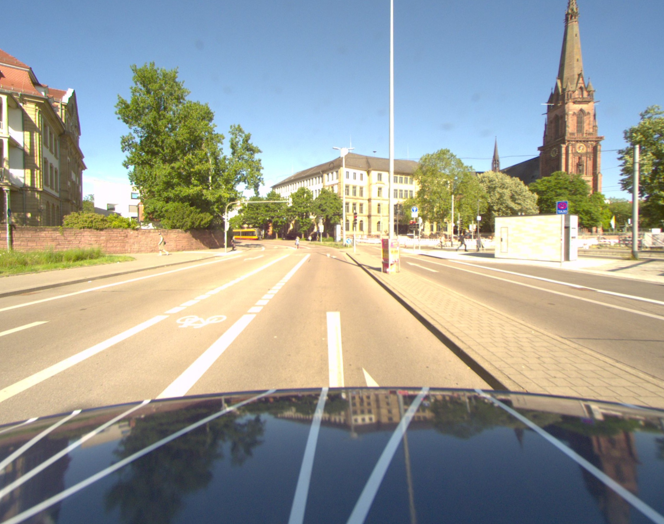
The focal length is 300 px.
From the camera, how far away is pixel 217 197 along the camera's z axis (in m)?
31.4

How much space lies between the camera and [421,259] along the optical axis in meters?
20.7

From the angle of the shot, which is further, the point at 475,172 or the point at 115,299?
the point at 475,172

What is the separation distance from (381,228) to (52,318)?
64.2 metres

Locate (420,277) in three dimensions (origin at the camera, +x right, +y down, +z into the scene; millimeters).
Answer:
(3345, 574, 11445)

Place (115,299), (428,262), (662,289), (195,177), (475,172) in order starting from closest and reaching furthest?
(115,299) < (662,289) < (428,262) < (195,177) < (475,172)

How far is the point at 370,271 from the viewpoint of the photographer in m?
12.6

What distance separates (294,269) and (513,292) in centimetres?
961

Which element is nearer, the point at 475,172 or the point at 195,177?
the point at 195,177

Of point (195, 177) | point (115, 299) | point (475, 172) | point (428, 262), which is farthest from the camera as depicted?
point (475, 172)

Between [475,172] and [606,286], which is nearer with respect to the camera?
[606,286]

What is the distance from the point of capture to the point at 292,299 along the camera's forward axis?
802 cm

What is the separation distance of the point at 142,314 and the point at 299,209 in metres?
72.9

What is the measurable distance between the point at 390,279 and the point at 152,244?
25354 millimetres

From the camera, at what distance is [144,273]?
14.8m

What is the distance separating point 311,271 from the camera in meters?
14.0

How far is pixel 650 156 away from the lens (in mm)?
40733

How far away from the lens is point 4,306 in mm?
7918

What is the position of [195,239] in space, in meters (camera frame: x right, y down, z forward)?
(-15.11, -2.57, 32.33)

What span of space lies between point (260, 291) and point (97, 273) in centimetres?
959

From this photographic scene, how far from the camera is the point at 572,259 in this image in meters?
18.3

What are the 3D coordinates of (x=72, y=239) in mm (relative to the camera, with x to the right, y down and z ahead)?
(-19801, -1718, 22134)

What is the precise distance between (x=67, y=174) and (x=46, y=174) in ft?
27.0
